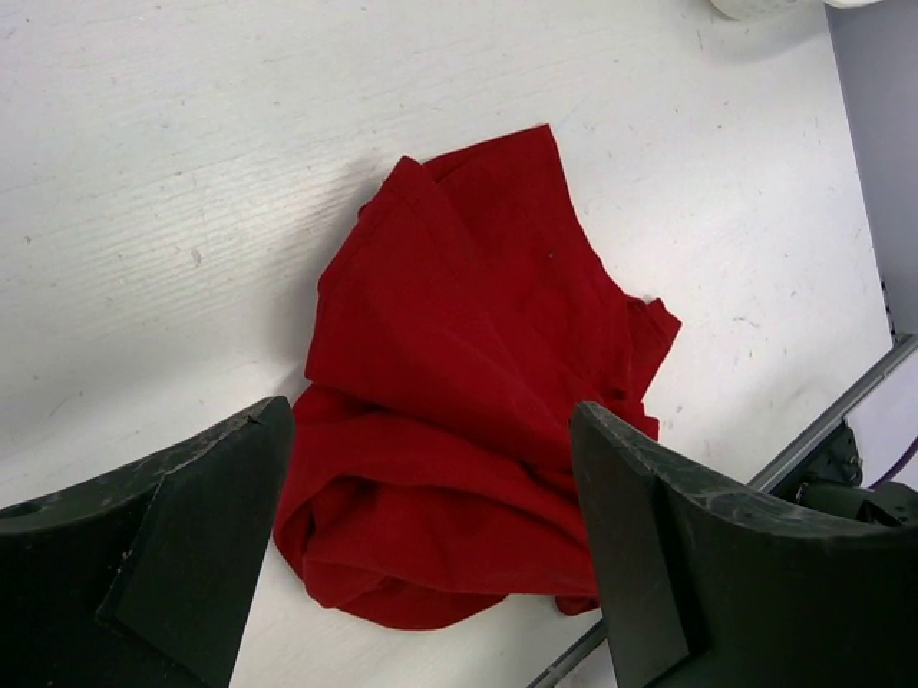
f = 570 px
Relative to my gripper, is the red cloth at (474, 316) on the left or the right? right
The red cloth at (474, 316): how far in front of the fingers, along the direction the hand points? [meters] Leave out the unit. 0.115
